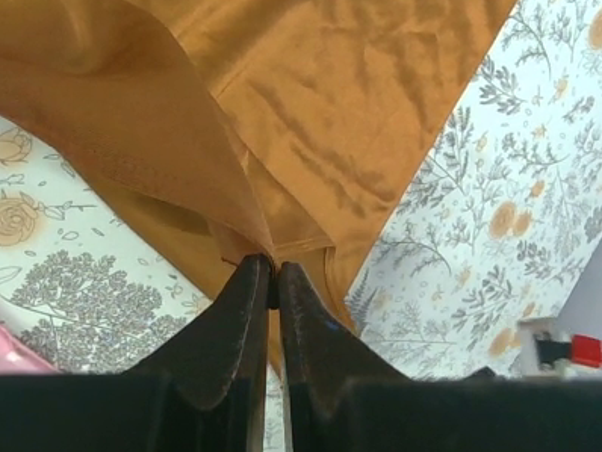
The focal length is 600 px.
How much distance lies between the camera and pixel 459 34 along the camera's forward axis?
44.0 centimetres

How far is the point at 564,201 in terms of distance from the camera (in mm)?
657

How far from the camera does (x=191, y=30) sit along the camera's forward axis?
0.306 meters

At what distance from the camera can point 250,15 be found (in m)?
0.327

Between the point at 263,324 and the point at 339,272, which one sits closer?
the point at 263,324

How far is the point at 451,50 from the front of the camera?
0.442m

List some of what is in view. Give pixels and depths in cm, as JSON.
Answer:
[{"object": "cloth", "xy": [260, 29], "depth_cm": 33.5}]

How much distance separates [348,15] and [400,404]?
1.203 feet

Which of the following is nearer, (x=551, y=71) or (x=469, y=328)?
(x=551, y=71)

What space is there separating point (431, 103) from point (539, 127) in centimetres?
16.8

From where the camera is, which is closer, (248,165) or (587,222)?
(248,165)

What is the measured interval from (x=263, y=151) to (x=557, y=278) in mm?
497

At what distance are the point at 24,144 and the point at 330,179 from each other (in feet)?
0.681

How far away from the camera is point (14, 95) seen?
25.3cm

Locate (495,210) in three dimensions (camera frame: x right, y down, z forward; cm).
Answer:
(18.6, -1.5, 57.6)

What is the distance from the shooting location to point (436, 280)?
1.842 ft

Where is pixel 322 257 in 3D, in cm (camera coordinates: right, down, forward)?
(1.6, 2.3, 44.1)

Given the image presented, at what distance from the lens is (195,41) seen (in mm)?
311
